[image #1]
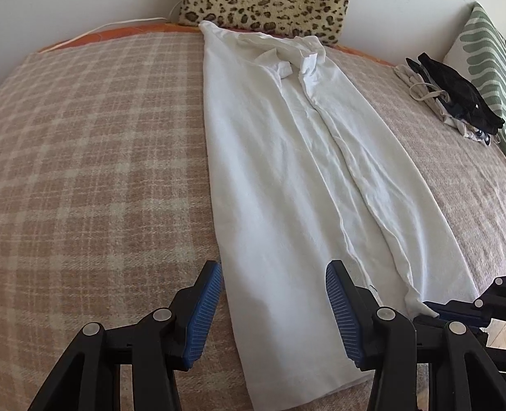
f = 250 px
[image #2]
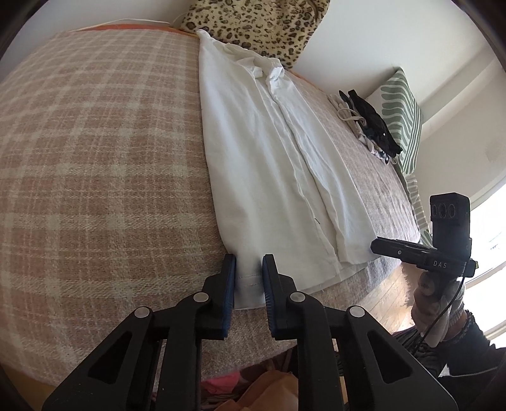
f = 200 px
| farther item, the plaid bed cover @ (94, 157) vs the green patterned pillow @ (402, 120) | The green patterned pillow. |
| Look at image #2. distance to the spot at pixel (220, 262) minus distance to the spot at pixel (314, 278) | -30 mm. |
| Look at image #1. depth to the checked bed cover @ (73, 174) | 172 mm. |
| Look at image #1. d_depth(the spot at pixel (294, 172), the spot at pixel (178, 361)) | 145 mm. |
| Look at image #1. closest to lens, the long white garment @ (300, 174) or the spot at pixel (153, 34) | The long white garment @ (300, 174). |
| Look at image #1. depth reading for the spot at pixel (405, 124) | 329 mm. |
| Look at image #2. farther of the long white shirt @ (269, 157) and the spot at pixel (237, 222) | The long white shirt @ (269, 157). |
